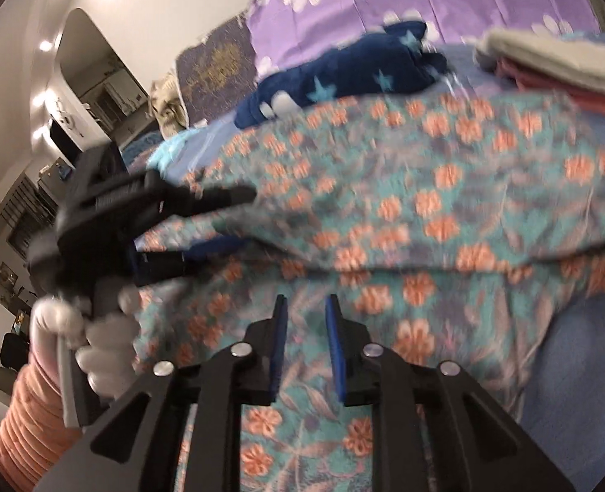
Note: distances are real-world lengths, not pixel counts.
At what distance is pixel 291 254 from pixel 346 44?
289mm

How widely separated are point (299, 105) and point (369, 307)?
318mm

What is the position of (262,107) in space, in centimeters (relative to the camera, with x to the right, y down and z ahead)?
(-6.7, -23.2, 37.8)

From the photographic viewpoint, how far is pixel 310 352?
12.3cm

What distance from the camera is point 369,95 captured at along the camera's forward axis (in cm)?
26.1

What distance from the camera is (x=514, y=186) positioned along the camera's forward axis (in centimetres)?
10.1

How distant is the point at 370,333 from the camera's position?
11.4cm

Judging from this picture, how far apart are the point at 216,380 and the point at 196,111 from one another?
1.313m

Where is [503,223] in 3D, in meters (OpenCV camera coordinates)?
(0.101, -0.010, 0.099)

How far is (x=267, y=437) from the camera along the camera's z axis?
0.100m

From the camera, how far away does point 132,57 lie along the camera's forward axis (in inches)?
43.40

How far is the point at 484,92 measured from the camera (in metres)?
0.166

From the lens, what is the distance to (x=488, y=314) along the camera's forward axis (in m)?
0.084

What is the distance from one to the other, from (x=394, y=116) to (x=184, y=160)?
0.594 meters

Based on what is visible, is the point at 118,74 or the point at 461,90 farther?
the point at 118,74

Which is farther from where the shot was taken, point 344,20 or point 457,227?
point 344,20

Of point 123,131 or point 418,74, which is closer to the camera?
point 418,74
